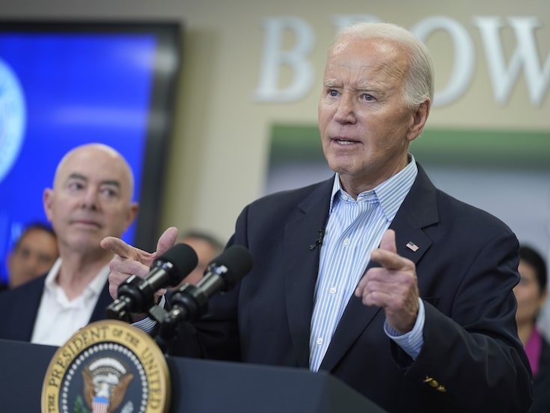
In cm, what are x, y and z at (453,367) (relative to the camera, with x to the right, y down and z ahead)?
(38, 34, 383)

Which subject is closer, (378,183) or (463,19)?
(378,183)

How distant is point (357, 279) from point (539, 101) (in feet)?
18.8

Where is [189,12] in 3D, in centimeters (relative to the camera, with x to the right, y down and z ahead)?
(-54, -123, 1150)

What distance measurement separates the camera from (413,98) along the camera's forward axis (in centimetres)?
488

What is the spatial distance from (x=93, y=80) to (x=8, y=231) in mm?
1085

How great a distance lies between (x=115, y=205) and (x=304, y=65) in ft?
12.7

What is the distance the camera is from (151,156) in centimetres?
1096

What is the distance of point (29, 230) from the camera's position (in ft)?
34.2

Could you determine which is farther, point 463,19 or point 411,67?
point 463,19

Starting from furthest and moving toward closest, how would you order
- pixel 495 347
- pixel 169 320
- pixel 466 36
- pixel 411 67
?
pixel 466 36 → pixel 411 67 → pixel 495 347 → pixel 169 320

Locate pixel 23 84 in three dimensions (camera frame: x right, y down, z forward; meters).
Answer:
(-1.60, -0.77, 11.57)

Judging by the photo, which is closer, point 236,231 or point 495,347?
point 495,347

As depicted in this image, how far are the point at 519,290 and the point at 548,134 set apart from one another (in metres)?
1.31

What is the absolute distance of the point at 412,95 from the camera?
4.88 meters

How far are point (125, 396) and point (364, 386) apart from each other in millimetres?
1201

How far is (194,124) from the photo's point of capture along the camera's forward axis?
37.0 ft

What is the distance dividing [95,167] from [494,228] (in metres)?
2.89

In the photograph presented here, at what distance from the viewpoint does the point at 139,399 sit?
10.5ft

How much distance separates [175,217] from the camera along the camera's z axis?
11.2 metres

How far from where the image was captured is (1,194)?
11.4 meters

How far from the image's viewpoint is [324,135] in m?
4.78

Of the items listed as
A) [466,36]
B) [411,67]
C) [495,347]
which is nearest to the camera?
[495,347]
